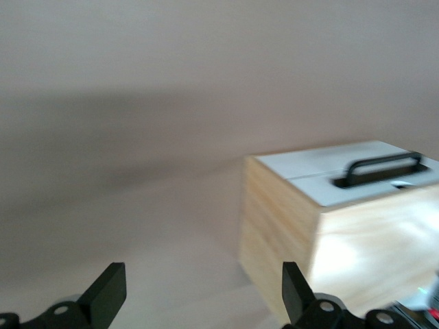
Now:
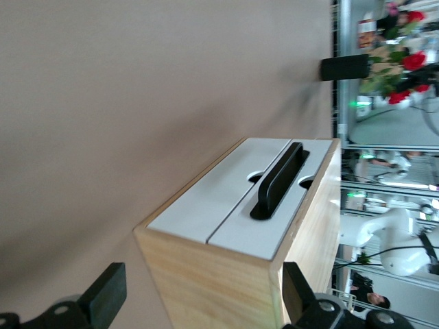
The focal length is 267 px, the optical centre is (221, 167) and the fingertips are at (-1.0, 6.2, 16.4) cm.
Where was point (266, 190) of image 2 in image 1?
[354, 168]
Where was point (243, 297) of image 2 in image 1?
[292, 229]
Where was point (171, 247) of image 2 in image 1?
[264, 175]
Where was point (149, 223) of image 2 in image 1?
[258, 156]
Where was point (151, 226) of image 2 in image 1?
[258, 158]
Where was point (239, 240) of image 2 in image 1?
[310, 188]
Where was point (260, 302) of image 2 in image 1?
[301, 237]
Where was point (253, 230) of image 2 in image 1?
[325, 188]
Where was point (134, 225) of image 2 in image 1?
[245, 153]
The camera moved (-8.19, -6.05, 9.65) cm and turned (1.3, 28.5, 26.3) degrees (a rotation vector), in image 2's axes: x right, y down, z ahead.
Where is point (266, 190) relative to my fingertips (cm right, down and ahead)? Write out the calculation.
In image 1: (354, 168)
Lens distortion: small
With the camera's turn undone = (354, 168) rotated by (-1.3, -28.5, -26.3) degrees = (205, 149)
Disparity in x = 205 - 266 = -61 px
Pixels from centre = 205 - 221 = -16 px
Depth = (focal length × move right - pixels from centre × move ahead) / disparity = (267 × (-8.19) - (-16) × 9.65) / (-61) = (-2186.73 - (-154.4)) / (-61) = -2032.33 / (-61) = 33.3 cm
Right of the camera = (x - centre x) × depth / focal length = (266 - 221) × 33.3 / 267 = 5.6 cm
Down from the camera = (y - centre y) × depth / focal length = (190 - 167) × 33.3 / 267 = 2.9 cm
From the fingertips = (right, down, depth) - fingertips = (5.6, 2.9, 33.3) - (-1.0, 6.2, 16.4) = (6.6, -3.3, 16.9) cm
Between the fingers? no
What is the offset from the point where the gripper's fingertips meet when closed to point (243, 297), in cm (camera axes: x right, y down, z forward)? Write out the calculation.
In image 1: (292, 229)
Lens distortion: small
With the camera's turn undone = (292, 229) rotated by (-1.3, -28.5, -26.3) degrees = (182, 226)
Disparity in y = 226 - 297 = -71 px
Pixels from centre = 226 - 167 = 59 px
Depth = (focal length × move down - pixels from centre × move ahead) / disparity = (267 × (-6.05) - 59 × 9.65) / (-71) = (-1615.35 - 569.35) / (-71) = -2184.7 / (-71) = 30.8 cm
Right of the camera = (x - centre x) × depth / focal length = (243 - 221) × 30.8 / 267 = 2.5 cm
Down from the camera = (y - centre y) × depth / focal length = (297 - 167) × 30.8 / 267 = 15.0 cm
From the fingertips = (right, down, depth) - fingertips = (2.5, 15.0, 30.8) - (-1.0, 6.2, 16.4) = (3.5, 8.8, 14.4) cm
Between the fingers? no
